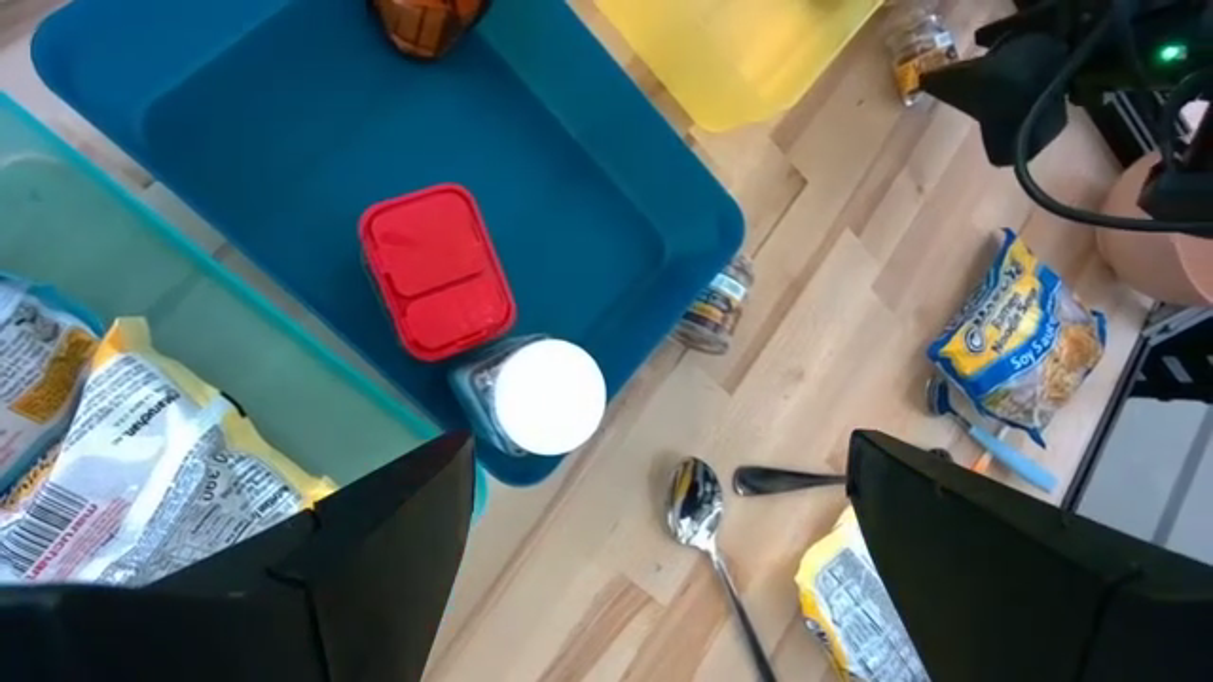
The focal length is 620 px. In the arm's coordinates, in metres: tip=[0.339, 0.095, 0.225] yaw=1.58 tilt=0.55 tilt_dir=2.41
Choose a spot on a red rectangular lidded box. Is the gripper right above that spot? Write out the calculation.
Red rectangular lidded box: at (436, 269)
Where the gripper would land: (507, 412)
Gap right in the image ≈ -0.023 m
Gap up in the image ≈ 0.056 m
Image right, in the arm's axes = (cos(yaw), sin(yaw)) = (cos(1.58), sin(1.58)) = (-0.009, 1.000)
Image up, in the arm's axes = (-sin(yaw), cos(yaw)) = (-1.000, -0.009)
Move = gap right · image right + gap up · image up = -0.023 · (-0.009, 1.000) + 0.056 · (-1.000, -0.009) = (-0.056, -0.024) m
Goal = tip + move = (0.339, 0.095) + (-0.056, -0.024) = (0.283, 0.071) m
Distance to move = √((-0.056)² + (-0.024)²) = 0.061 m
Lined up (within 0.02 m)? 0.061 ≥ 0.02, so no
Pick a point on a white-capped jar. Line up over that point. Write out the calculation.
White-capped jar: at (546, 396)
Where the gripper would land: (507, 412)
Gap right in the image ≈ 0.015 m
Gap up in the image ≈ 0.006 m
Image right, in the arm's axes = (cos(yaw), sin(yaw)) = (cos(1.58), sin(1.58)) = (-0.009, 1.000)
Image up, in the arm's axes = (-sin(yaw), cos(yaw)) = (-1.000, -0.009)
Move = gap right · image right + gap up · image up = 0.015 · (-0.009, 1.000) + 0.006 · (-1.000, -0.009) = (-0.006, 0.015) m
Goal = tip + move = (0.339, 0.095) + (-0.006, 0.015) = (0.333, 0.110) m
Distance to move = √((-0.006)² + 0.015²) = 0.016 m
Lined up before moving (within 0.02 m)? 0.016 < 0.02, so yes
